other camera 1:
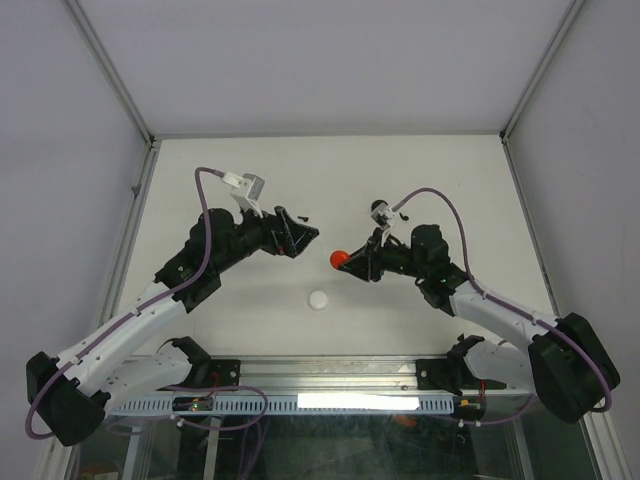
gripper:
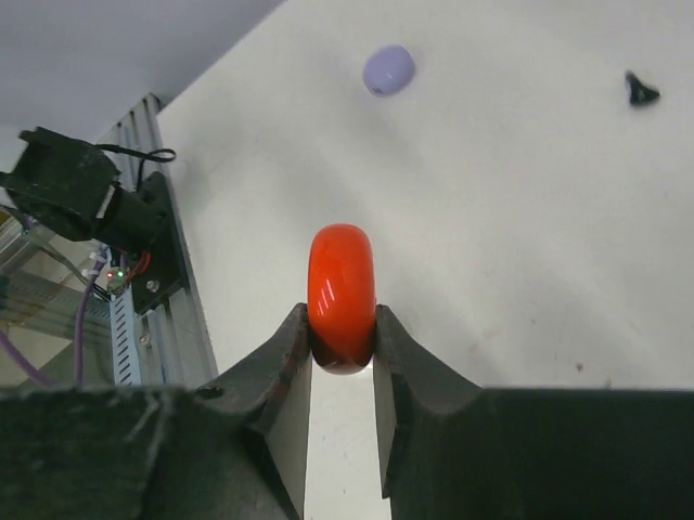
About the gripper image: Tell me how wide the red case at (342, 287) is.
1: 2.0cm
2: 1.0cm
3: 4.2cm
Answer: 1
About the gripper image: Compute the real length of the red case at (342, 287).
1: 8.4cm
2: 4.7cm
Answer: 2
